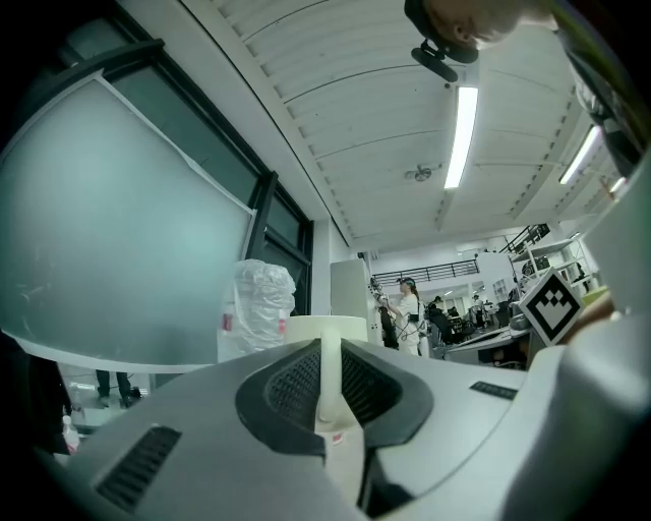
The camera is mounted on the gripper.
**Question:** how far away is the surface at (250, 156) from the camera in this shot
A rough figure will do.
**Answer:** 1.3 meters

**Question:** Which object lies further away from the lens, the surface at (214, 270) or the surface at (389, 191)?
**Answer:** the surface at (389, 191)

**Question:** In this picture, how far from the camera is the surface at (461, 254)? A rough figure will do.
**Answer:** 5.6 meters

**Question:** Estimate the distance from the camera to the surface at (275, 184). A rough figure will do.
**Answer:** 1.5 meters

**Question:** What's the distance from my viewpoint to the surface at (322, 247)? A rough figure will do.
**Answer:** 2.1 meters

**Question:** Estimate how far from the lens the surface at (319, 220) is. A rough figure will do.
**Answer:** 2.3 meters

